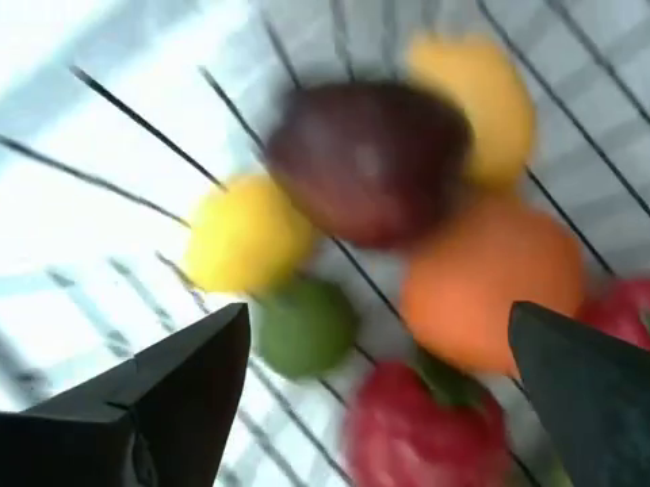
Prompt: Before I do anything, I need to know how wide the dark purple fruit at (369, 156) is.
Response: Roughly 7.4 cm.

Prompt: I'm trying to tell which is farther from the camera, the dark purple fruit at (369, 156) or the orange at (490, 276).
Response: The orange sits farther back.

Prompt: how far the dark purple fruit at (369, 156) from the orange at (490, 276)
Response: ~7.2 cm

